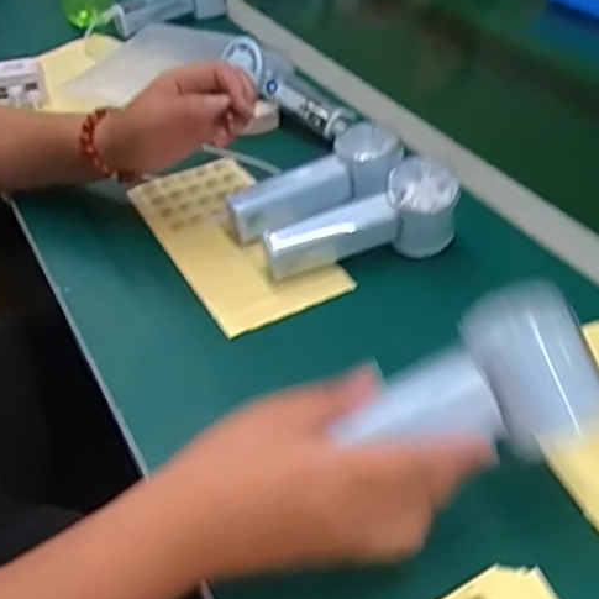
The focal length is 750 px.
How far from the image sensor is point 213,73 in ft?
1.794

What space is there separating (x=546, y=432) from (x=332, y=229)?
240mm

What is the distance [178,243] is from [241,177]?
0.114 metres

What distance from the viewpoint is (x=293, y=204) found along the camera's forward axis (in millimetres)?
594

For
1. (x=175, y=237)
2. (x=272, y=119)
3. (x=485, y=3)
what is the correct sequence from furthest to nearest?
1. (x=485, y=3)
2. (x=272, y=119)
3. (x=175, y=237)

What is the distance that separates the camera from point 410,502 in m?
0.358

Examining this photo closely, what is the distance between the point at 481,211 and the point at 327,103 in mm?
253

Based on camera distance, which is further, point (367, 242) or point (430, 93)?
point (430, 93)

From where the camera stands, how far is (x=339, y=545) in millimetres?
359

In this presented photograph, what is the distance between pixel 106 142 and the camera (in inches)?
22.87

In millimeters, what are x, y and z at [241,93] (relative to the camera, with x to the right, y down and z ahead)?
(-43, -152, 552)

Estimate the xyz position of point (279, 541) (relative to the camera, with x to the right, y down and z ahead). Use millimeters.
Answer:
(-9, 110, 349)

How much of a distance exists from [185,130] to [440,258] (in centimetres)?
22.2

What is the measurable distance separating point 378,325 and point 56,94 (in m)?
0.456

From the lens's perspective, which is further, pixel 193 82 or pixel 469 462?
pixel 193 82

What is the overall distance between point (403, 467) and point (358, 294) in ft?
0.889

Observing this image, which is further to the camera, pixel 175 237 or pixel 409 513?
pixel 175 237

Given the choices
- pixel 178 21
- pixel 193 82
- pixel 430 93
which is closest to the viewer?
pixel 193 82

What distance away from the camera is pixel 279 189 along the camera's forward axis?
23.17 inches

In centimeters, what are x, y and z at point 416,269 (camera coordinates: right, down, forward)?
(9.4, -2.4, 59.5)

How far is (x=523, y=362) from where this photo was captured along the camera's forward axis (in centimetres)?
36.4

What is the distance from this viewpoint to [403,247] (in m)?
0.577

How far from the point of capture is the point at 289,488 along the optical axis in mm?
337
